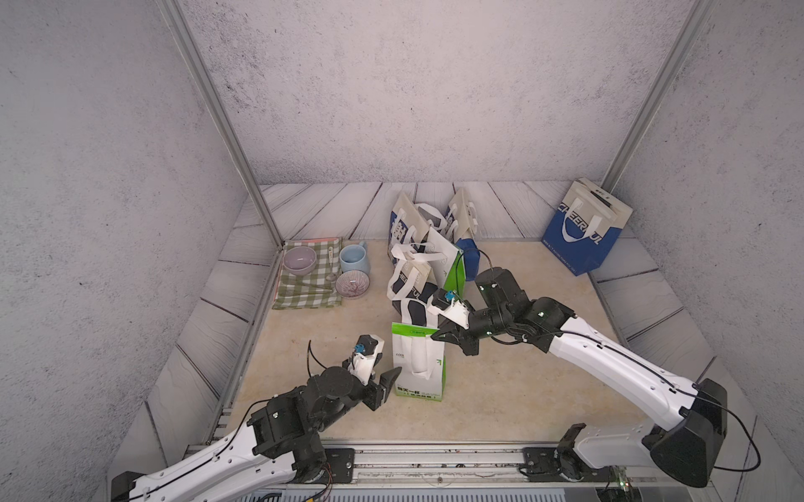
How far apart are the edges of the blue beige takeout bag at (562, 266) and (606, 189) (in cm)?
29.0
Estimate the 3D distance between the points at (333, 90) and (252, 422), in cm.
81.3
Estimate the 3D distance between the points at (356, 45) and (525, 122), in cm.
50.7
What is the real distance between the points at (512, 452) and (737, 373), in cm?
50.7
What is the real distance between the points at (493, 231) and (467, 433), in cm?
73.4
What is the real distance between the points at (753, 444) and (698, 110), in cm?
72.4
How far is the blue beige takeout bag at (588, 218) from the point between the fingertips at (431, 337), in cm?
66.7
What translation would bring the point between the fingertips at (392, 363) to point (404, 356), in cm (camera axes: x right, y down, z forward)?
2.7, -1.7, 0.0
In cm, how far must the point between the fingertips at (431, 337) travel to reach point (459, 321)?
10.6
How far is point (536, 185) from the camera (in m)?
1.09
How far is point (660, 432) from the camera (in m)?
0.47
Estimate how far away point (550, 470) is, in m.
0.73
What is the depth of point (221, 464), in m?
0.48
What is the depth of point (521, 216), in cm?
119.4
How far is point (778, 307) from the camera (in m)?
0.58
